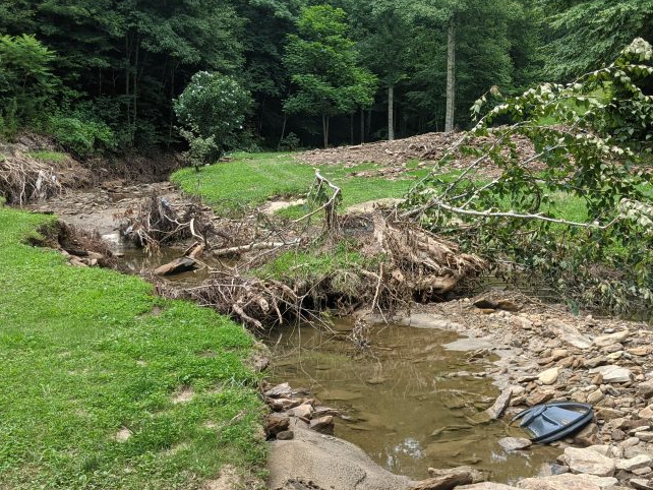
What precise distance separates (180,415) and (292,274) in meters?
3.84

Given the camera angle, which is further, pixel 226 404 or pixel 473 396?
pixel 473 396

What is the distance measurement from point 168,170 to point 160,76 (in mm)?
7909

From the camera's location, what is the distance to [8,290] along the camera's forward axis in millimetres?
7367

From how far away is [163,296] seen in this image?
7.61m

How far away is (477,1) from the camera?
102ft

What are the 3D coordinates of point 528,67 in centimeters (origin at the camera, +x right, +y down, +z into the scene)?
(1390, -1209, 4177)

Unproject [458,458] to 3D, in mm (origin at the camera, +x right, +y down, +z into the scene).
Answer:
(1022, 1663, 4502)

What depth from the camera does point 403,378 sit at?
6.06 m

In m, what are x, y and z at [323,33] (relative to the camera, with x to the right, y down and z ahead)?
(-0.08, -11.84, 35.15)

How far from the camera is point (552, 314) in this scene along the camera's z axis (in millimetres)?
7354

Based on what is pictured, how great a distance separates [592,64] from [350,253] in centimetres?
1411

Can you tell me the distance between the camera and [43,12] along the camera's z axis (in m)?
26.8

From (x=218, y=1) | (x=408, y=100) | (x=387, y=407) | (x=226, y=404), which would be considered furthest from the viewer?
(x=408, y=100)

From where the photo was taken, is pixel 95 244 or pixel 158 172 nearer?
pixel 95 244

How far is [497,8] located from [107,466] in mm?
32218

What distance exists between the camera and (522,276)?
8538 mm

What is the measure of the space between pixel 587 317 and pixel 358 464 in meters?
4.06

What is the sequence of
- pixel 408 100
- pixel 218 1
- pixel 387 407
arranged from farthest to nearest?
pixel 408 100 → pixel 218 1 → pixel 387 407

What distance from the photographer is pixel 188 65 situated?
32708 millimetres

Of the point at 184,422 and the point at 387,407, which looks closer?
the point at 184,422

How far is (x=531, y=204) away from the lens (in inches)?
326

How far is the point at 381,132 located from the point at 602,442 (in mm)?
41089
